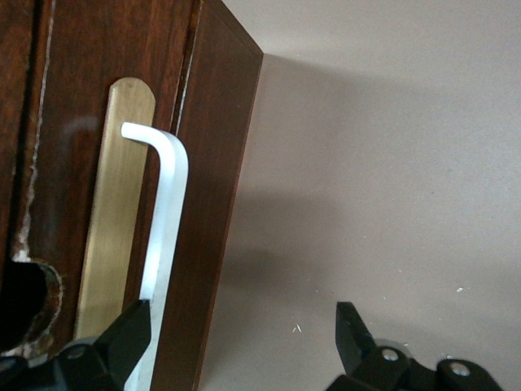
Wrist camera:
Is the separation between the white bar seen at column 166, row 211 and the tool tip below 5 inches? Yes.
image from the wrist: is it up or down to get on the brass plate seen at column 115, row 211 Up in the wrist-cam view.
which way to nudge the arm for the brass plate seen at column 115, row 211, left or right Left, no doubt.
